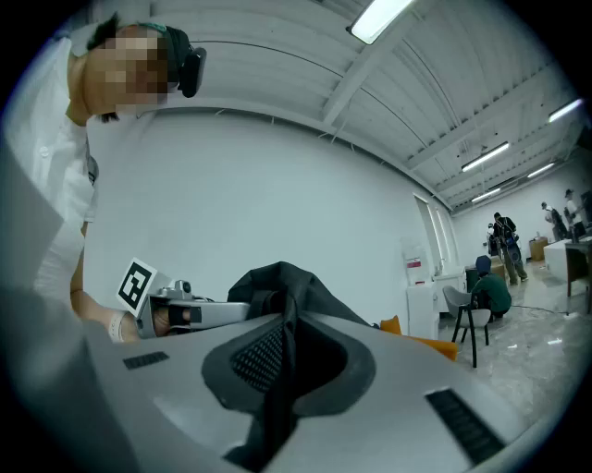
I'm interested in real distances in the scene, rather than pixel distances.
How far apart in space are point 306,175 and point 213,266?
1.015 metres

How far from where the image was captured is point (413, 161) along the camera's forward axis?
1.909 metres

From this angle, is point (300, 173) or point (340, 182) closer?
point (300, 173)

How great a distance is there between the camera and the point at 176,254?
0.634 metres

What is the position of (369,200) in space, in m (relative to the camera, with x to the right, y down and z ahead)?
(0.839, -0.431, 1.448)

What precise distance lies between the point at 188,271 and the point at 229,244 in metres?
0.279

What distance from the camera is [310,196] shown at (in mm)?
1115

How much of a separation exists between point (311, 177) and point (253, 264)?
885 millimetres

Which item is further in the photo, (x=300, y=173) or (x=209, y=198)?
(x=300, y=173)

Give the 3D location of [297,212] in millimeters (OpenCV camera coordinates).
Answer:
(13, -184, 1017)

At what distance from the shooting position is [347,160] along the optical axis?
5.001ft

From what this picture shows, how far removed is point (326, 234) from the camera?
1064mm

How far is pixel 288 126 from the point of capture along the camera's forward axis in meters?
1.317

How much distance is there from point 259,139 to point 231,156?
34.7cm

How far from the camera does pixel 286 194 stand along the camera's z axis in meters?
1.028

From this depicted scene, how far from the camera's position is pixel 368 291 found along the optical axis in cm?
109.4

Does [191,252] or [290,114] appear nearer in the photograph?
[191,252]

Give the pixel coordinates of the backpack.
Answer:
(277, 281)
